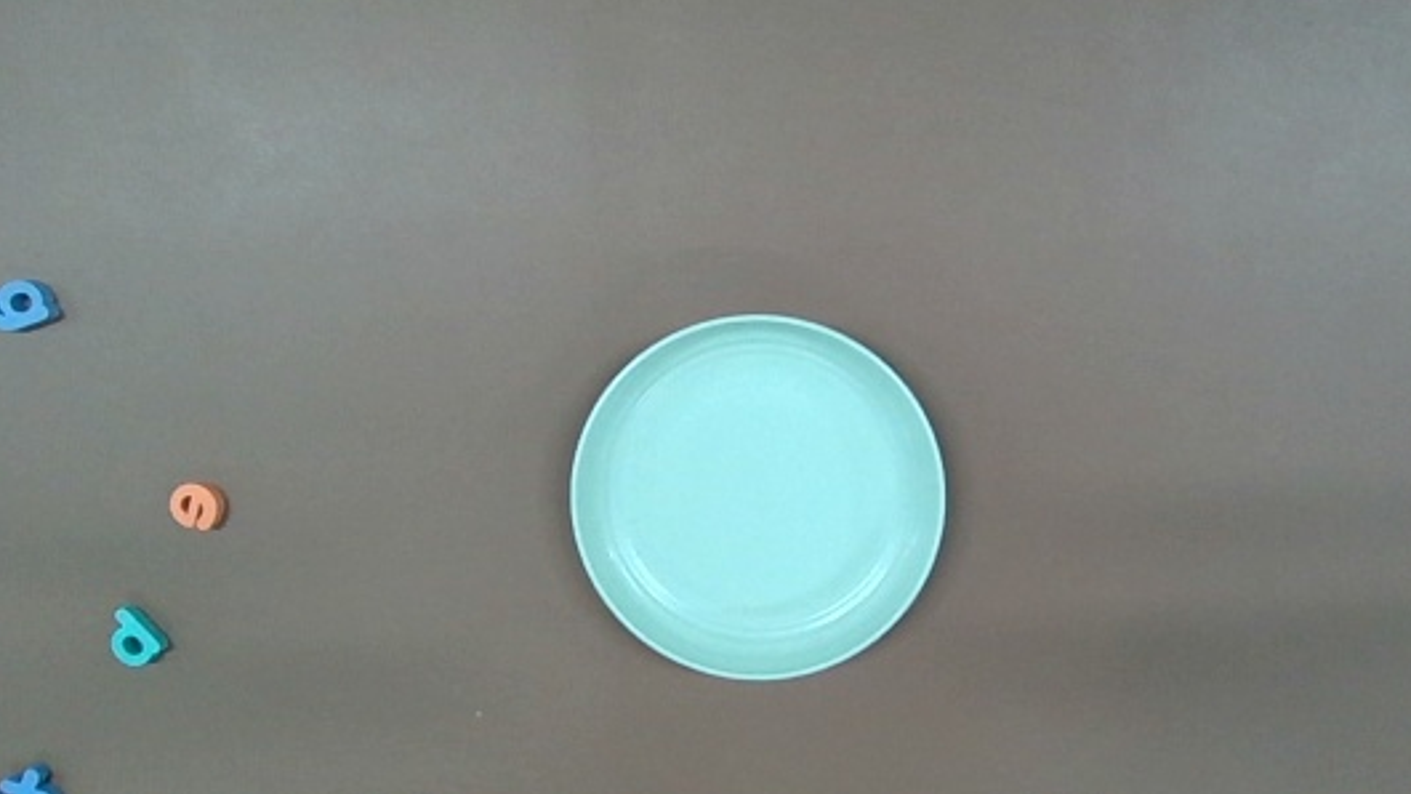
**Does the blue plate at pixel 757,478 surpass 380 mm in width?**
no

